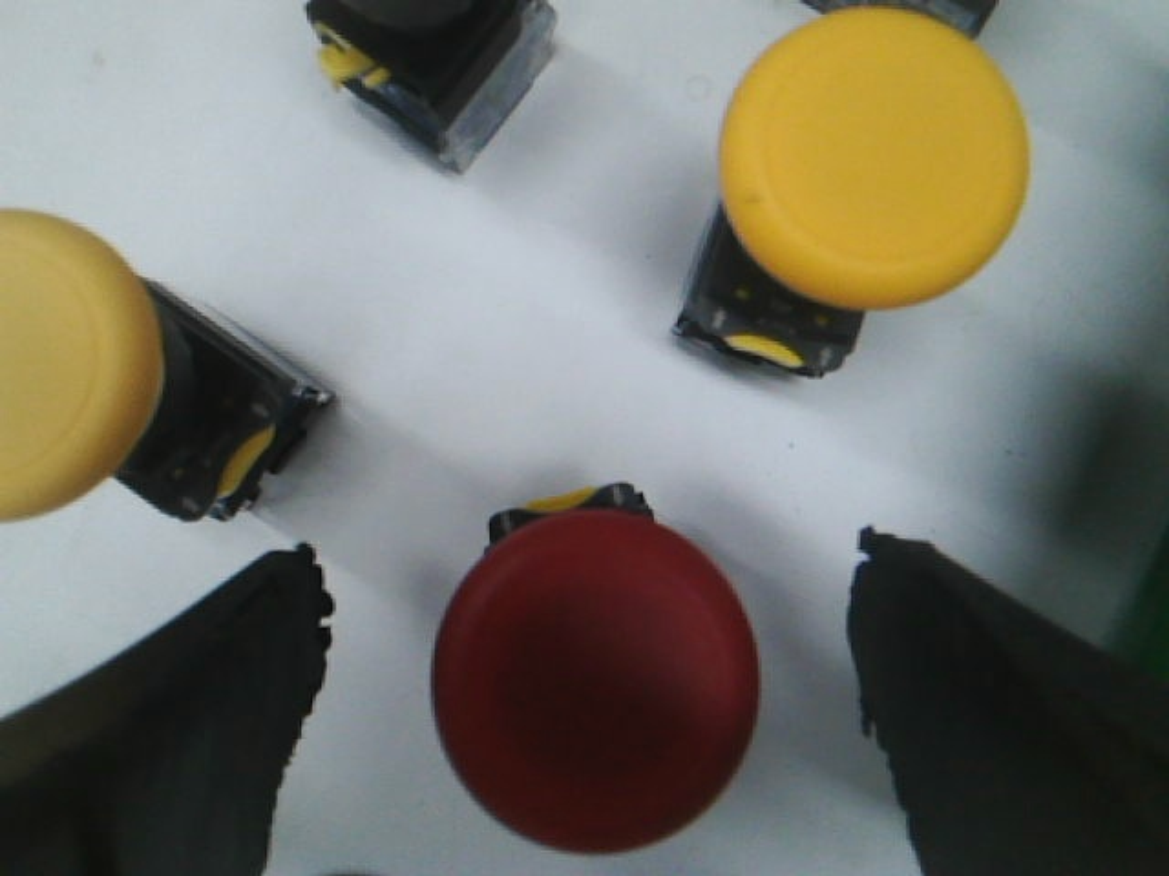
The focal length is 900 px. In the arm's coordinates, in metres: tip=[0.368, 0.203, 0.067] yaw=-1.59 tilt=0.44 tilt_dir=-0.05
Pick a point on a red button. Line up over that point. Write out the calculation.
Red button: pixel (598, 661)
Going straight down, the gripper lands at: (583, 656)
Offset right in the picture ≈ 0.001 m
Offset up in the picture ≈ 0.002 m
Picture right, in the arm's axes = (cos(yaw), sin(yaw)) = (cos(-1.59), sin(-1.59)) = (-0.019, -1.000)
Picture up, in the arm's axes = (-sin(yaw), cos(yaw)) = (1.000, -0.019)
Move = offset right · picture right + offset up · picture up = 0.001 · (-0.019, -1.000) + 0.002 · (1.000, -0.019) = (0.002, -0.001) m
Goal = tip + move = (0.368, 0.203) + (0.002, -0.001) = (0.370, 0.202) m
Length of the move = √(0.002² + (-0.001)²) = 0.002 m
Lined up before moving (within 0.02 m)? 0.002 < 0.02, so yes
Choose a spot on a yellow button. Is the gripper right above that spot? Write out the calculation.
Yellow button: pixel (874, 163)
Going straight down, the gripper lands at: (583, 656)
Offset right in the picture ≈ 0.033 m
Offset up in the picture ≈ 0.064 m
Picture right, in the arm's axes = (cos(yaw), sin(yaw)) = (cos(-1.59), sin(-1.59)) = (-0.019, -1.000)
Picture up, in the arm's axes = (-sin(yaw), cos(yaw)) = (1.000, -0.019)
Move = offset right · picture right + offset up · picture up = 0.033 · (-0.019, -1.000) + 0.064 · (1.000, -0.019) = (0.063, -0.034) m
Goal = tip + move = (0.368, 0.203) + (0.063, -0.034) = (0.431, 0.169) m
Length of the move = √(0.063² + (-0.034)²) = 0.072 m
Lined up (within 0.02 m)? 0.072 ≥ 0.02, so no
